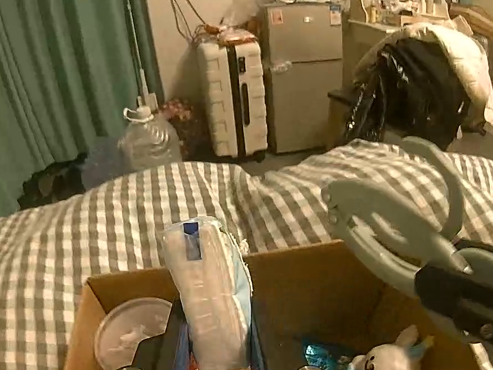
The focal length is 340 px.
Comparing closeness to the camera, which of these claims is accurate: the lidded plastic cup is nearer or the soft tissue pack is nearer? -> the soft tissue pack is nearer
If you cropped inward from the left edge of this photo, which would be cut off first, the lidded plastic cup or the soft tissue pack? -> the lidded plastic cup
Turn this photo 90° to the right: does the soft tissue pack end up below or above the lidded plastic cup? -> below
For a time-of-flight sensor at the lens, would the soft tissue pack or the lidded plastic cup return its echo later? Answer the lidded plastic cup or the soft tissue pack. -> the lidded plastic cup
